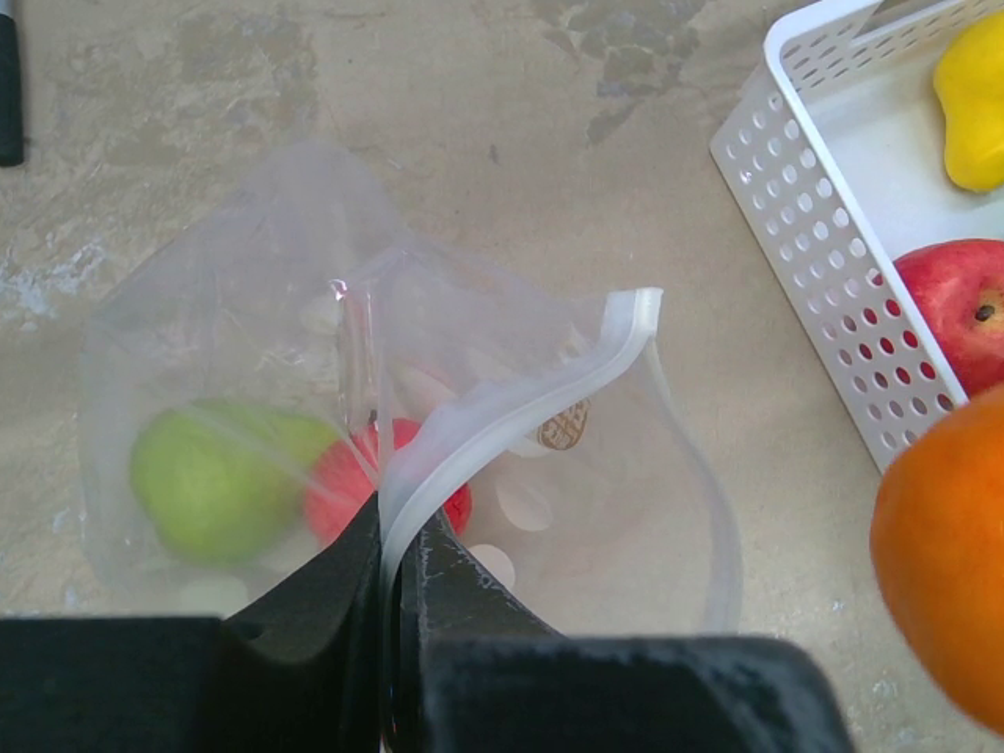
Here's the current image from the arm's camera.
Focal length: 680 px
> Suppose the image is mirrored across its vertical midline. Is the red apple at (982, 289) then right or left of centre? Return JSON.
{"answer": "left"}
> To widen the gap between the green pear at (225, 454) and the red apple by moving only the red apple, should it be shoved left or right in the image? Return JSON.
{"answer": "right"}
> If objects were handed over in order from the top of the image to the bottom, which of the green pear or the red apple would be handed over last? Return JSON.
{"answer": "the green pear"}
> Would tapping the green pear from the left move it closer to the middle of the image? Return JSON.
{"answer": "yes"}
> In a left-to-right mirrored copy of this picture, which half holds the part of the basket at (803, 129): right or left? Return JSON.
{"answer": "left"}
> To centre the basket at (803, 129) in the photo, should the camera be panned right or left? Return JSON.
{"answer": "right"}
